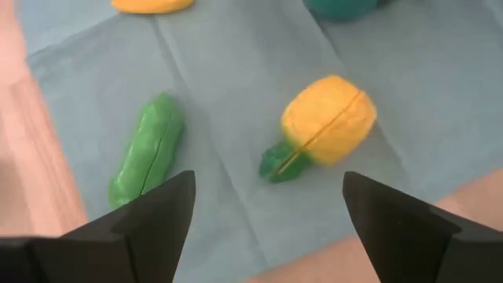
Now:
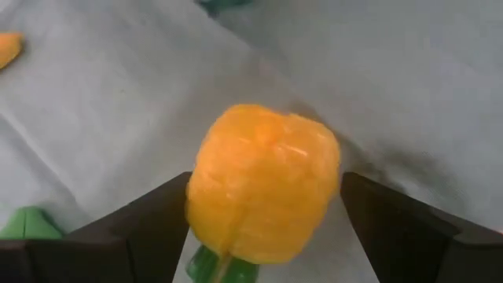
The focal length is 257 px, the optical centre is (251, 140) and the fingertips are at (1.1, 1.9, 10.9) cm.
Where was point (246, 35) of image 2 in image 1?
[335, 43]
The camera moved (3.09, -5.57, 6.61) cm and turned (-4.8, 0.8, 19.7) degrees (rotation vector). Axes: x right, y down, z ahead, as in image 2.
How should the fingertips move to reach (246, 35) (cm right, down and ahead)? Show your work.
Same point in image 1: (335, 43)
Lens distortion: small
Corrected for the turn = (335, 43) rotated by (4.8, -0.8, -19.7) degrees = (292, -5)
Disparity in x = 292 − 246 = 46 px
Pixels from centre = 292 − 251 = 41 px
Depth = (focal length × move right − pixels from centre × move ahead) ÷ disparity = (257 × 3.09 − 41 × 6.61) ÷ 46 = (794.13 − 271.01) ÷ 46 = 523.12 ÷ 46 = 11.4 cm
Right of the camera = (x − centre x) × depth ÷ focal length = (246 − 251) × 11.4 ÷ 257 = -0.2 cm
Down from the camera = (y − centre y) × depth ÷ focal length = (35 − 140) × 11.4 ÷ 257 = -4.7 cm
From the fingertips = (right, down, depth) − fingertips = (-0.2, -4.7, 11.4) − (1.1, 1.9, 10.9) = (-1.3, -6.6, 0.5) cm
Would closing now pinch that exact spot? no
